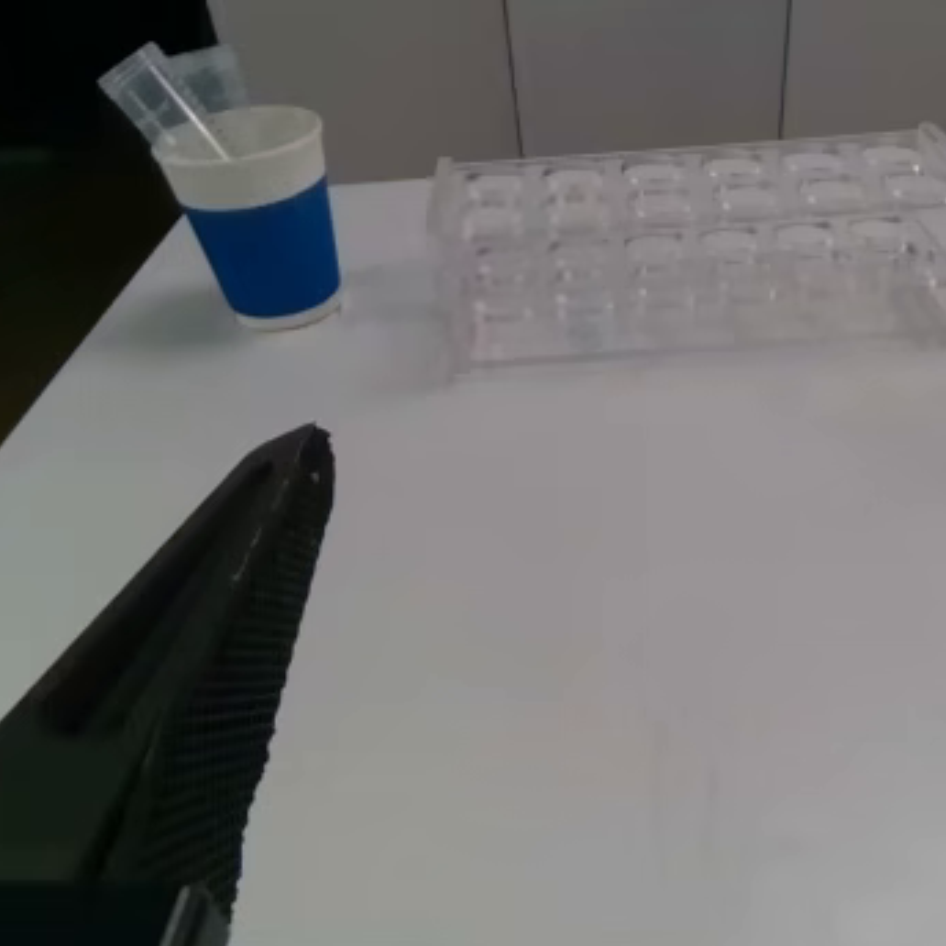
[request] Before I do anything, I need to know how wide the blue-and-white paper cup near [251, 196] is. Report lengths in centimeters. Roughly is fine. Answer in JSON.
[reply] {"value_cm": 6}
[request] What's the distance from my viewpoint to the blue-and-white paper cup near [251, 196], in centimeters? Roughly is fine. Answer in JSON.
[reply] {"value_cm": 40}
